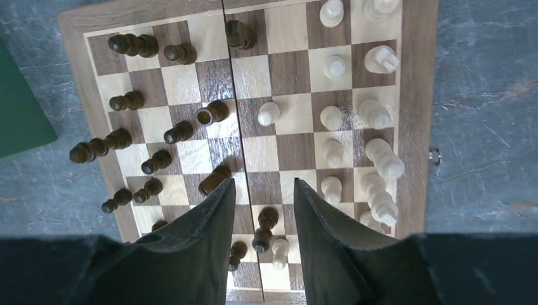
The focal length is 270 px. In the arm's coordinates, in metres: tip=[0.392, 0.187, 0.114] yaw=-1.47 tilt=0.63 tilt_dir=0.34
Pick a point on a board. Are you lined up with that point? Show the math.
Board: pixel (415, 95)
Spot straight below the gripper: (280, 149)
Offset right in the image ≈ 0.097 m
Offset up in the image ≈ 0.044 m
Image right, in the arm's axes = (cos(yaw), sin(yaw)) = (cos(-1.47), sin(-1.47)) = (0.101, -0.995)
Image up, in the arm's axes = (-sin(yaw), cos(yaw)) = (0.995, 0.101)
Move = offset right · image right + offset up · image up = 0.097 · (0.101, -0.995) + 0.044 · (0.995, 0.101) = (0.054, -0.092) m
New position = tip + move = (0.392, 0.187) + (0.054, -0.092) = (0.446, 0.095) m
Distance to move = √(0.054² + (-0.092)²) = 0.107 m
Lined up (within 0.02 m)? 0.107 ≥ 0.02, so no
